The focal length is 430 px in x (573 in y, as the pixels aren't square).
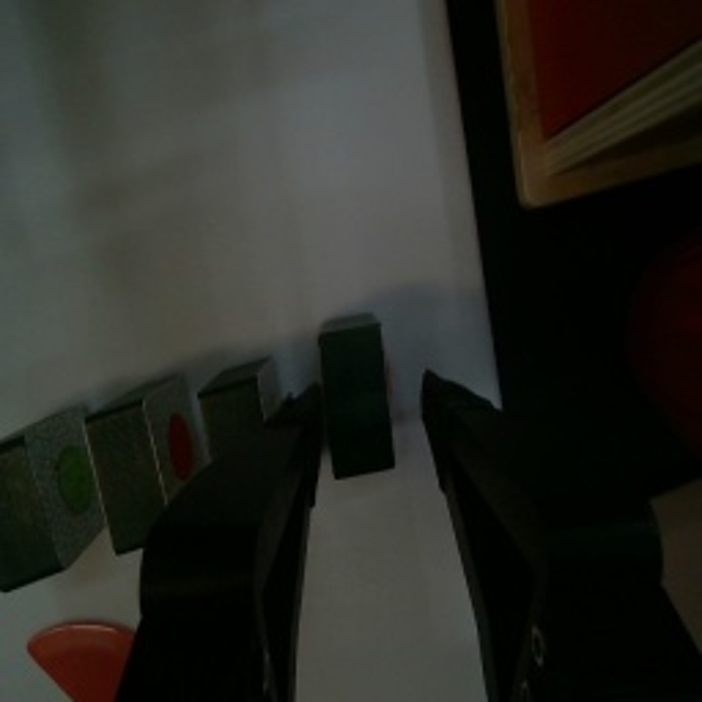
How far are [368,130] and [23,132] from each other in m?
0.129

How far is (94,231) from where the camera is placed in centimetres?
16.3

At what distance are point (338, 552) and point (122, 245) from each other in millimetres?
126

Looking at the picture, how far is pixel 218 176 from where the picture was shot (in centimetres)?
16.2

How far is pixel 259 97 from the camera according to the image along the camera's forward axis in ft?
0.525

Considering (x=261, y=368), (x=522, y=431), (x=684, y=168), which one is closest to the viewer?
(x=522, y=431)

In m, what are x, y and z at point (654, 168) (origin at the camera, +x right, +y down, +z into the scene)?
(0.117, -0.053, 0.165)

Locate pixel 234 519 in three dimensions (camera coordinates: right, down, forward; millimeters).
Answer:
(-21, 22, 75)

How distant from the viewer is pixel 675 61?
99mm

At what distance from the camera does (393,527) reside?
18.1 centimetres

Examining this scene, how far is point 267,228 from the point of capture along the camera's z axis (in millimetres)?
165

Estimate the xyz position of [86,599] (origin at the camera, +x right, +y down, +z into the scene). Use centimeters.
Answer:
(-11.3, 7.8, 17.9)

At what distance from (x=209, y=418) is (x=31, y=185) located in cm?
10.1

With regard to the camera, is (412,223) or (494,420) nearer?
(494,420)

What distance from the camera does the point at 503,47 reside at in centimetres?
16.1

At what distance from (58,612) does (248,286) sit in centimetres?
13.2

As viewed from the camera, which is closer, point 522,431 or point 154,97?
point 522,431

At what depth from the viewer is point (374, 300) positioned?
170 millimetres

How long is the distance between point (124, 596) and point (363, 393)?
0.127 meters

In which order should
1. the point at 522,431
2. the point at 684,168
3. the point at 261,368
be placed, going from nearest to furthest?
the point at 522,431 < the point at 261,368 < the point at 684,168

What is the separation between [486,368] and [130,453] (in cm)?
13.3

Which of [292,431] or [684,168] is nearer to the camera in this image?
[292,431]

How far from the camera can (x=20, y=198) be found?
16.0 cm
